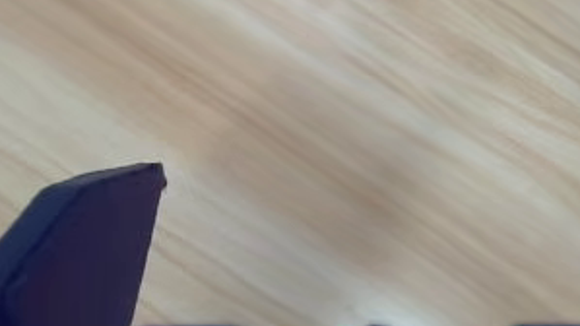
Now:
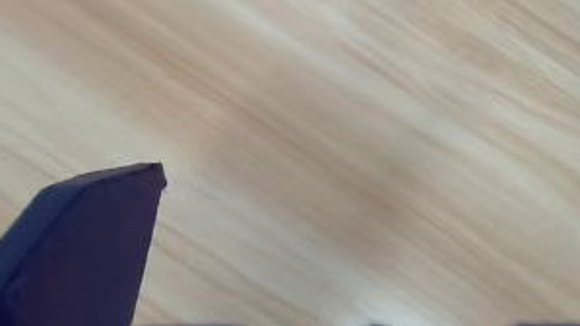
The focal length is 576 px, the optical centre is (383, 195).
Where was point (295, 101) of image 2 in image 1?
[297, 109]
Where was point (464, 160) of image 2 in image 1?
[464, 166]
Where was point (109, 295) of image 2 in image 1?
on the gripper
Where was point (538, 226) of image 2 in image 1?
[537, 232]
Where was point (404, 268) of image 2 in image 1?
[405, 274]
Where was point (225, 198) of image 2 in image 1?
[228, 205]
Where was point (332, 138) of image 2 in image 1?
[334, 145]
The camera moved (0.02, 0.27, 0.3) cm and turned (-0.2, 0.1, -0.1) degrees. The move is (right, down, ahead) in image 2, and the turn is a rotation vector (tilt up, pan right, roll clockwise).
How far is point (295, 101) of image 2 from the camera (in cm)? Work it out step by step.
Same point in image 1: (297, 109)
Lens distortion: small
Without the rotation = (297, 109) rotated by (0.2, -0.1, 0.1) degrees = (296, 107)
Disparity in y = 107 - 101 = 6 px, too small to triangulate
Depth ≈ 32.4 cm
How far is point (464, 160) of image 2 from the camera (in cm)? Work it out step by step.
Same point in image 1: (464, 166)
Lens distortion: small
Without the rotation = (464, 166) rotated by (0.2, -0.1, 0.1) degrees = (463, 164)
Disparity in y = 164 - 160 = 4 px, too small to triangulate
Depth ≈ 33.0 cm
